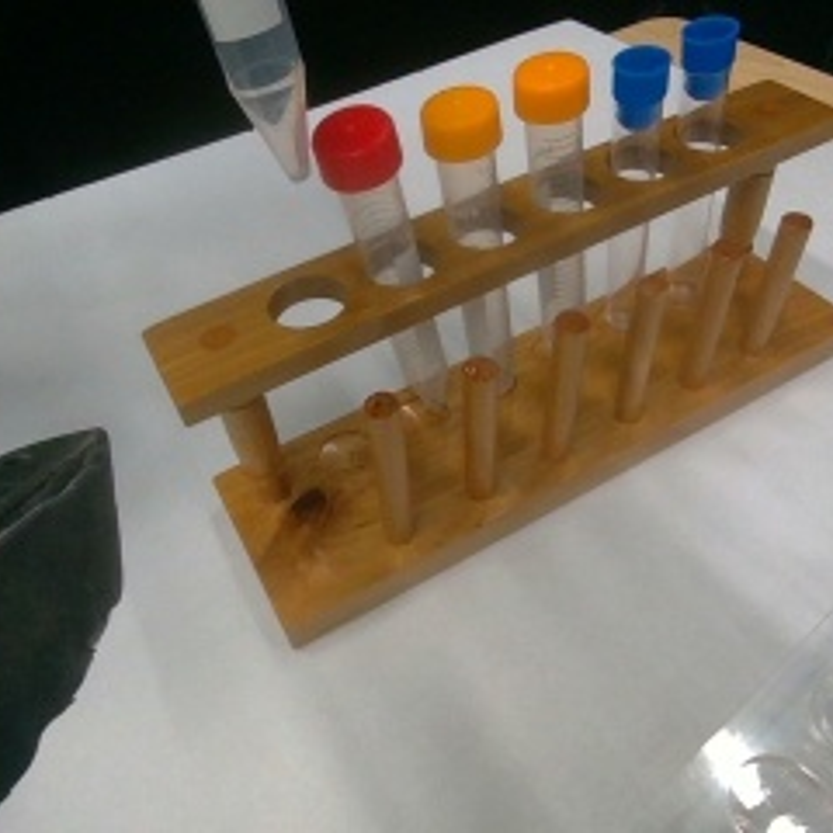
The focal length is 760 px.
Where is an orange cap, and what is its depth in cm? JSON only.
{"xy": [550, 78], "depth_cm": 20.3}
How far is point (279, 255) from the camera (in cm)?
37.8
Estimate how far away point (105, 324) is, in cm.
35.3
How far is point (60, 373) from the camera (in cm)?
33.3
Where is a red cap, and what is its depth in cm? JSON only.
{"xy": [359, 147], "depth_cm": 17.6}
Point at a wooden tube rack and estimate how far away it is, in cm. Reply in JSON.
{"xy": [352, 529], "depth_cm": 24.3}
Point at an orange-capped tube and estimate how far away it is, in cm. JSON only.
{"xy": [459, 112], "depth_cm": 19.3}
